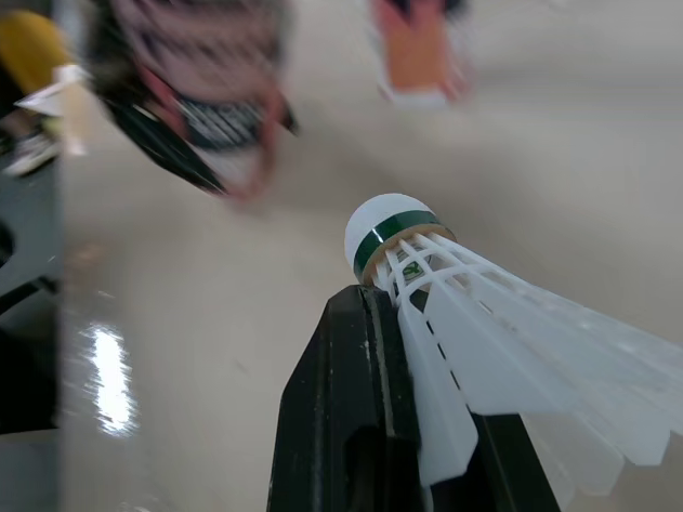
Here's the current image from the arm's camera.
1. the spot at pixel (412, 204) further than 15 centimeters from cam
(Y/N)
N
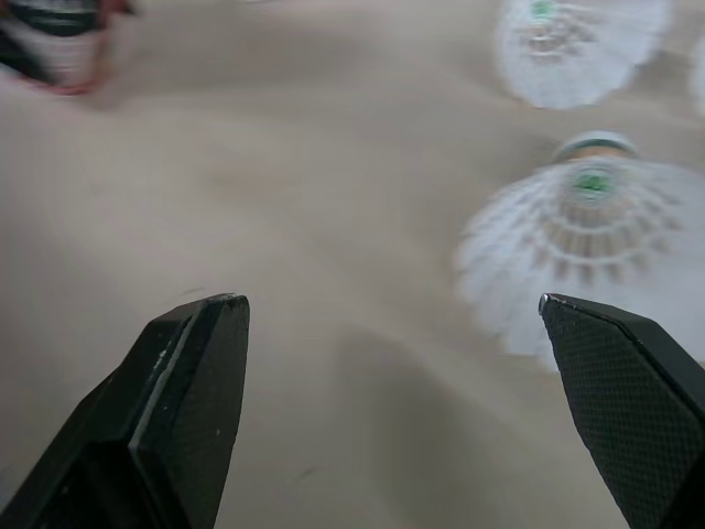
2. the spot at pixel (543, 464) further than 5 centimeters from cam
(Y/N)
Y
